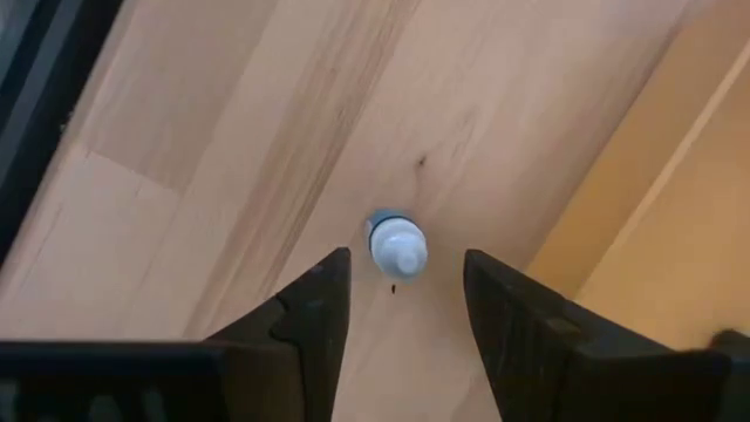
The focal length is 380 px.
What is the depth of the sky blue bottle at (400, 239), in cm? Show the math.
Physical size ≈ 1.7 cm
Edges: (376, 264), (415, 225)
Size in the image = sqrt((415 - 376)^2 + (264 - 225)^2) = 55 px
Distance from the camera = focal length * physical size / size in the image = 380 * 1.7 / 55 = 11.7 cm
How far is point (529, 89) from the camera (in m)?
0.143
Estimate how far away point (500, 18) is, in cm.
14.0
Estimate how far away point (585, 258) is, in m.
0.121
